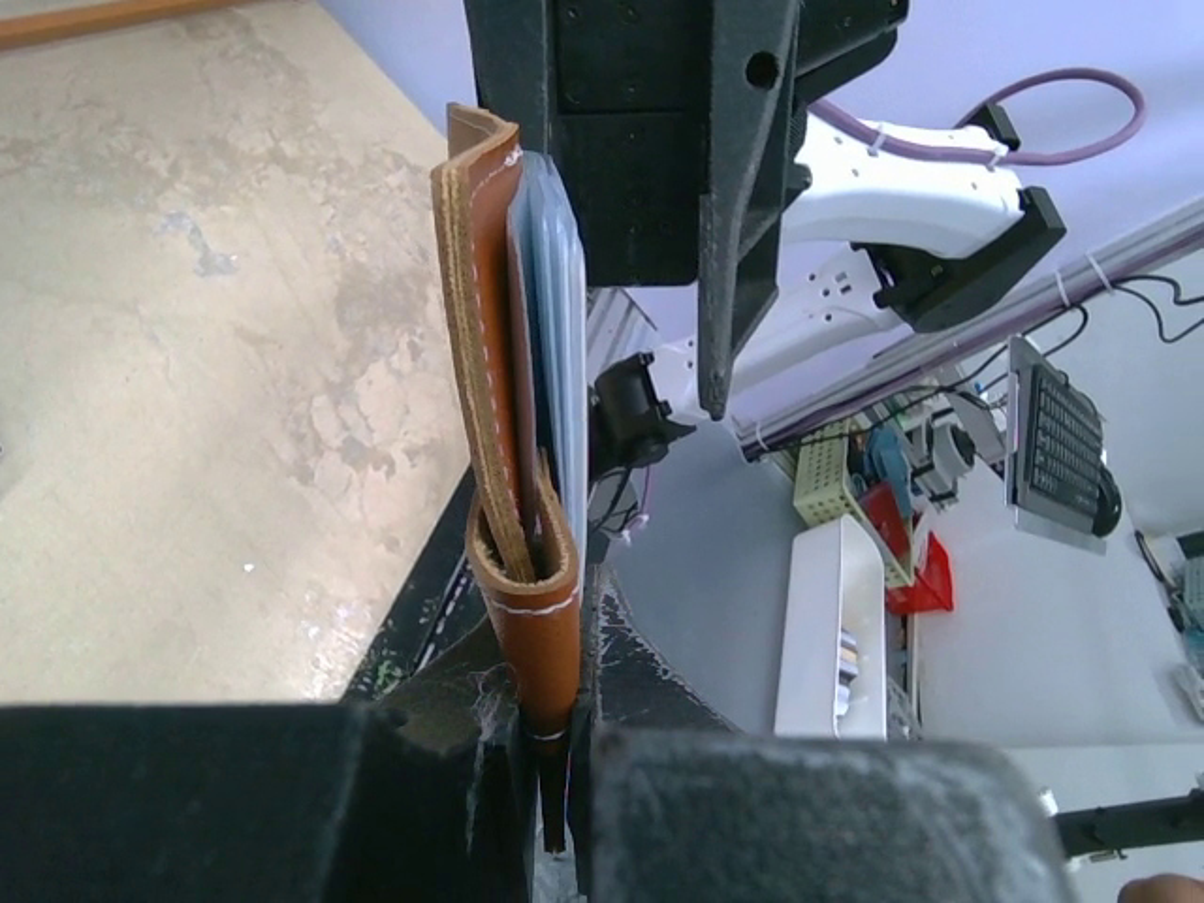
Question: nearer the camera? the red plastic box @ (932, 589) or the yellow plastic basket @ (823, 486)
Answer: the yellow plastic basket

